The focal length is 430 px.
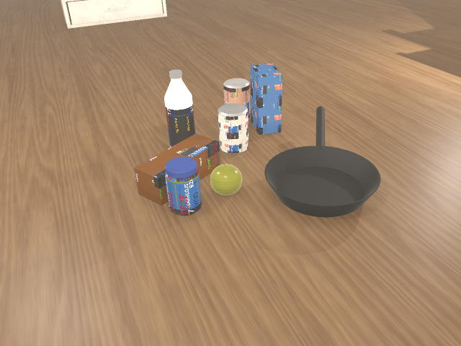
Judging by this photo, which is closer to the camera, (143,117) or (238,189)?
(238,189)

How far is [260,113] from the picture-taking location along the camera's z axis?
113.3cm

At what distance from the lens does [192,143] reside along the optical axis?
38.86 inches

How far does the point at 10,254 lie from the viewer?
0.79 metres

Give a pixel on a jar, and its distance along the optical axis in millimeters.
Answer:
[183,186], 826 millimeters

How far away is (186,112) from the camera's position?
3.396ft

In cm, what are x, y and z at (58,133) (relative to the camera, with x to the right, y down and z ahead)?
(-49.0, -11.2, 122.1)

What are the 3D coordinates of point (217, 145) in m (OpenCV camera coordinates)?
(-0.029, -0.063, 0.995)

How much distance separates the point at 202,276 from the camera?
724 millimetres

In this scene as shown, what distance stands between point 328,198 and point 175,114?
0.41 meters

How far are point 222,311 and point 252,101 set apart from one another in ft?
2.23

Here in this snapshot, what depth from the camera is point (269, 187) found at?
37.30 inches

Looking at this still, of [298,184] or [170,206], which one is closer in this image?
[170,206]

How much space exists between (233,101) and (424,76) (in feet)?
2.48

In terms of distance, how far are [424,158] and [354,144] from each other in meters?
0.17

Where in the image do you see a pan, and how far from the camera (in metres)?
(322, 177), 0.964 metres

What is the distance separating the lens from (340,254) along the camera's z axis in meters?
0.76

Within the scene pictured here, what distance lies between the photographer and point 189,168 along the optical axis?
2.702 ft

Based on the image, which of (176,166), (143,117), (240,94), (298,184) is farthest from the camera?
(143,117)
